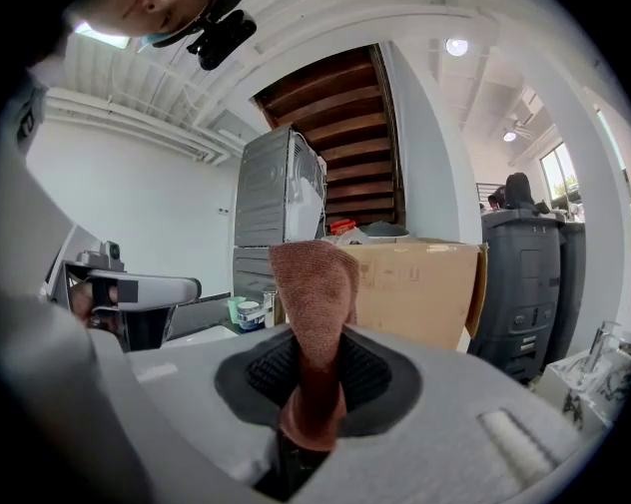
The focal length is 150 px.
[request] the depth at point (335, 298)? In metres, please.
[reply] 0.095
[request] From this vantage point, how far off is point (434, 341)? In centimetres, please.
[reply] 30.5
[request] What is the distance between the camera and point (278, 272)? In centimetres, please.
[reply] 9.6
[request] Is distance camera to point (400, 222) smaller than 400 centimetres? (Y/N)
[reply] Y.
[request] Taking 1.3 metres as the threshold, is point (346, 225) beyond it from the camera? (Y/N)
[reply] N.
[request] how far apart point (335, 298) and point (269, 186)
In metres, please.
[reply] 0.967
